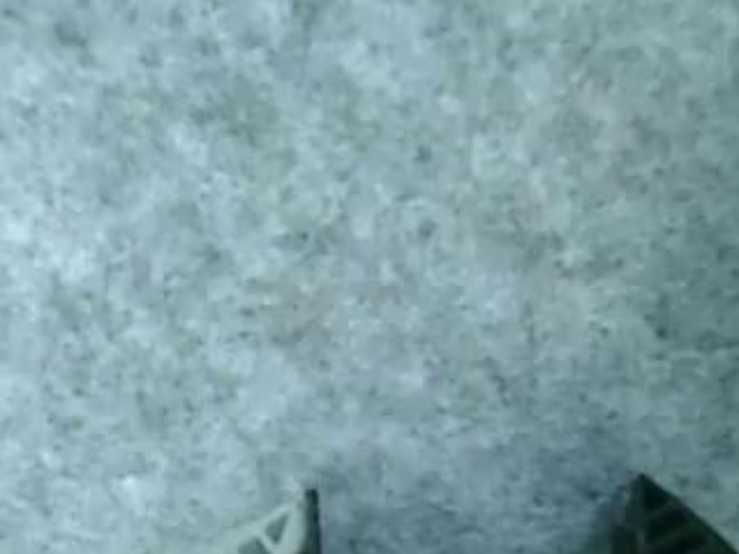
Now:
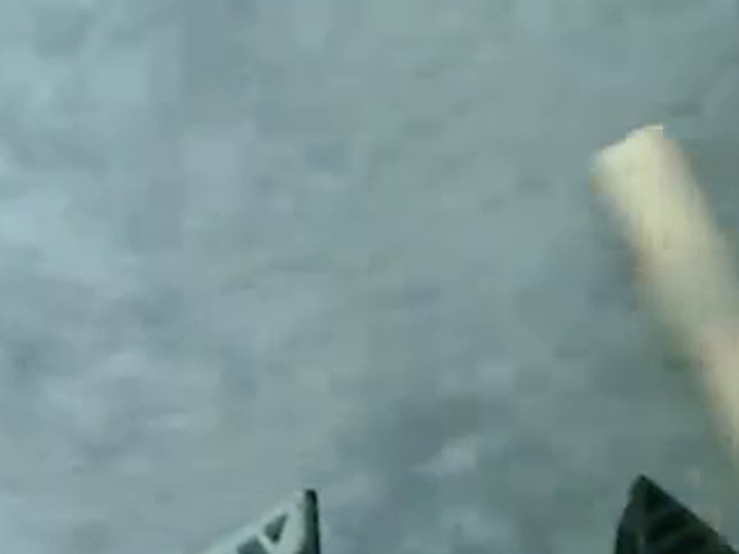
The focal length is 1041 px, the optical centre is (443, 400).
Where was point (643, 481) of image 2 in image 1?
on the gripper
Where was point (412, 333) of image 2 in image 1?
out of view
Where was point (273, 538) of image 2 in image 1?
on the gripper
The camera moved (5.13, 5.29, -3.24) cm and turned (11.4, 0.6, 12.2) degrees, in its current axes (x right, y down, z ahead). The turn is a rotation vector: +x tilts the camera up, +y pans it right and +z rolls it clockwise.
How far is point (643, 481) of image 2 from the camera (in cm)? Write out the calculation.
In image 1: it moves with the camera, so can't triangulate
Estimated depth ≈ 12.4 cm
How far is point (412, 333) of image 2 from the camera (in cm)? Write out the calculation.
In image 1: out of view, so can't triangulate
Estimated depth ≈ 14.8 cm
